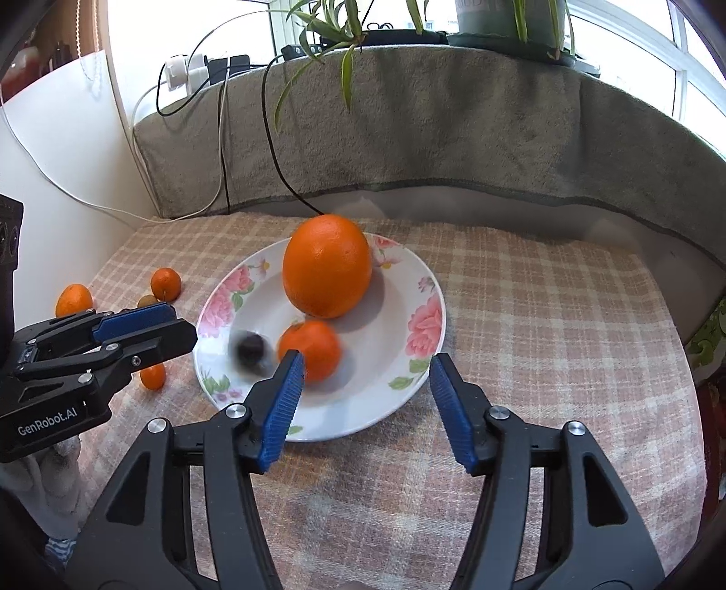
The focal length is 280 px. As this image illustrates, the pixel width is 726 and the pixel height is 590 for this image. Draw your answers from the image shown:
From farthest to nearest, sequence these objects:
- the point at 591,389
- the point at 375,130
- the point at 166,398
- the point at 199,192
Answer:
the point at 199,192 > the point at 375,130 > the point at 166,398 > the point at 591,389

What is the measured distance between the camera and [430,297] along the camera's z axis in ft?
0.60

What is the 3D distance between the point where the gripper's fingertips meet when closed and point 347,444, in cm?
6.1

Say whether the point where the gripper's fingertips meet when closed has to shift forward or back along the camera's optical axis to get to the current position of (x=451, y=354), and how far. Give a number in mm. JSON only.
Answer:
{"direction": "forward", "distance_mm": 55}

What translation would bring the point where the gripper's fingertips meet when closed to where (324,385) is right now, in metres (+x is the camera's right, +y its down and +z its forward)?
(-0.027, 0.027, 0.043)

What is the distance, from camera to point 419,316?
181 mm

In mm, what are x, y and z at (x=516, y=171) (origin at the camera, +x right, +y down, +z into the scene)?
(143, -109, 220)

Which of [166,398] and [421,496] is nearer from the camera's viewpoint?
[421,496]

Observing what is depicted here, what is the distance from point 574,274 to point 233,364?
1.022 feet

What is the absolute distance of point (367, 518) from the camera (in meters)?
0.11

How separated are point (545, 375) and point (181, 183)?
0.54 m

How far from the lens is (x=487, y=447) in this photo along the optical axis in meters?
0.06

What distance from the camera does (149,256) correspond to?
1.084ft

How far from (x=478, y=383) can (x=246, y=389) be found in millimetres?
150

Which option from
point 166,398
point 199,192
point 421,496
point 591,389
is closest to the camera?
point 421,496

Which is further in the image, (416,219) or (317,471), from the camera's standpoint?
(416,219)

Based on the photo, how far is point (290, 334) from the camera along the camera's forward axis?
15.8cm

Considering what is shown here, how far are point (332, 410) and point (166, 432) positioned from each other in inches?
3.89

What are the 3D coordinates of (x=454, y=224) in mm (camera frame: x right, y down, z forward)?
(103, -72, 304)

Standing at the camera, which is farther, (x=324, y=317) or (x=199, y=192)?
(x=199, y=192)

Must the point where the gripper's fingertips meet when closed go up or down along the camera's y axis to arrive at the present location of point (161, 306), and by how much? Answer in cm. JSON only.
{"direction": "up", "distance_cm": 2.4}

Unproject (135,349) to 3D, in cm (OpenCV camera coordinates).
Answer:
(-10.6, 2.9, 9.4)

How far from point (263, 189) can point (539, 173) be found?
13.12 inches

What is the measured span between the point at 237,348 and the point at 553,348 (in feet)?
0.78

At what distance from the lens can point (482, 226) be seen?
0.30m

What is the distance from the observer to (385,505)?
116mm

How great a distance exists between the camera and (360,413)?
13.5 centimetres
